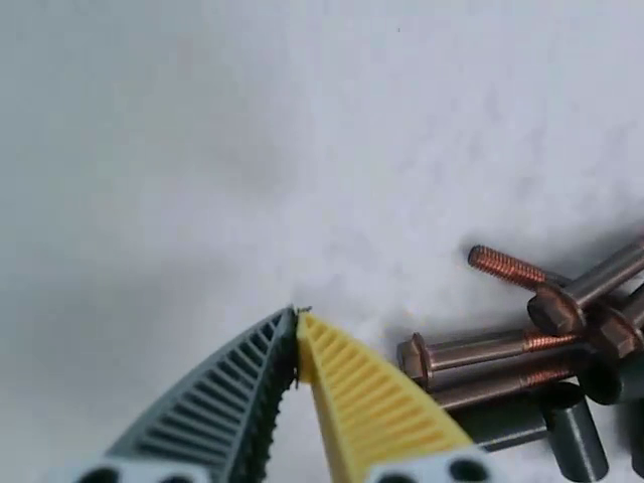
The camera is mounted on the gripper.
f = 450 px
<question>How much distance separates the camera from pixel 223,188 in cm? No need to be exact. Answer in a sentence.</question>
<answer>It's roughly 17 centimeters from the lens.</answer>
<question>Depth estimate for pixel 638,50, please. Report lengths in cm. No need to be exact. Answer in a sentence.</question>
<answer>It's 16 centimeters away.</answer>
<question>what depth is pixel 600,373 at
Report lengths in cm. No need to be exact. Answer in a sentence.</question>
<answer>I'd say 16 centimeters.</answer>
